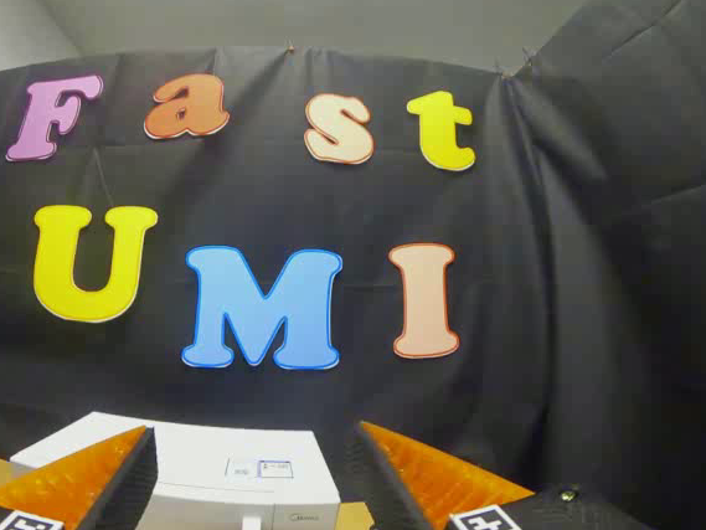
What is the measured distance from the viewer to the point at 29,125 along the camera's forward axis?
83.4 cm

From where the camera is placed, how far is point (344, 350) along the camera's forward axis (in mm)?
867

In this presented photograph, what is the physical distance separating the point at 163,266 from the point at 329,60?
858 mm

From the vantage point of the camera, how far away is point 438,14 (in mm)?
2089

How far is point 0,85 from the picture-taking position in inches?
33.05

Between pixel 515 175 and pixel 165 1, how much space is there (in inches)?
100.38

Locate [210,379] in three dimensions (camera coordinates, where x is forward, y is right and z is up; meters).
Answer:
(0.792, -0.293, -0.281)

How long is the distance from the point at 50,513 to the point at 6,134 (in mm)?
1285

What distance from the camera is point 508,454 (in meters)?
0.800

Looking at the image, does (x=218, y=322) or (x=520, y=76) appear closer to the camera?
(x=218, y=322)

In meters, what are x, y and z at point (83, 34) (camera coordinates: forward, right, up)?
(2.084, -1.871, 2.067)

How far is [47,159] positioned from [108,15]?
7.332 feet

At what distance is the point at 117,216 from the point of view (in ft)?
2.735

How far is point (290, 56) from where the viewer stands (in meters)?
1.082

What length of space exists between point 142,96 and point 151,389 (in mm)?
903

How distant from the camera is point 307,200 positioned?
941 millimetres

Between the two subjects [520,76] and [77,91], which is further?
[520,76]

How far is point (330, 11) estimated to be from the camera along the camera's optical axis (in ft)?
7.001

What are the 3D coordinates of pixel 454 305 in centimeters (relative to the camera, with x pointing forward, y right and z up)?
(92.8, 24.1, -10.6)

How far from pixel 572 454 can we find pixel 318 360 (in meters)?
0.635
